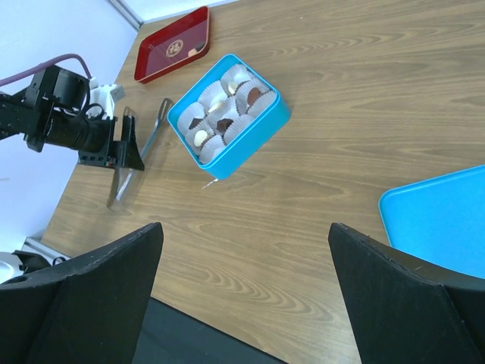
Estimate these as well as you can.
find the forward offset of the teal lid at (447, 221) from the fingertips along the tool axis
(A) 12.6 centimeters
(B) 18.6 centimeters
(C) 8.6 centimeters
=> (C) 8.6 centimeters
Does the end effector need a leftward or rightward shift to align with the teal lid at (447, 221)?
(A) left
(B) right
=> (B) right
